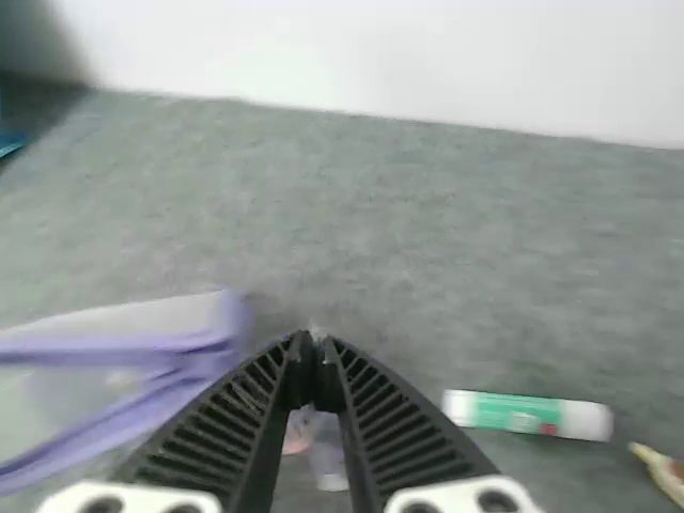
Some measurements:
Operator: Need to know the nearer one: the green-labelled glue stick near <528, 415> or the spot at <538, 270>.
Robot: the green-labelled glue stick near <528, 415>
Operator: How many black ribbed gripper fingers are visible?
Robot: Two fingers
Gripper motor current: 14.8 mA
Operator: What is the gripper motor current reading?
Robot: 14.8 mA
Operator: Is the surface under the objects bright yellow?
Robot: No, the surface is grey.
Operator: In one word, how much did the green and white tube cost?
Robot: Unknown
